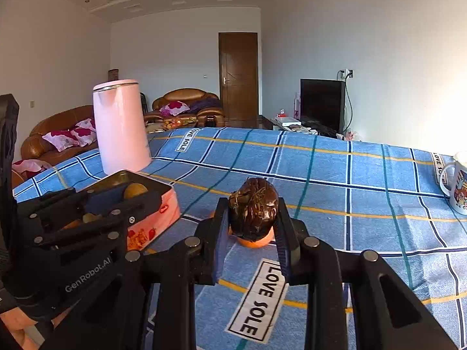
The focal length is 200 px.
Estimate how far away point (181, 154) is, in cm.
46.9
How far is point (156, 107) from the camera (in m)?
3.657
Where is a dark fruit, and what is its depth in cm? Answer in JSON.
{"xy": [253, 211], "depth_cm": 9.6}
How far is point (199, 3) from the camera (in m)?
3.306
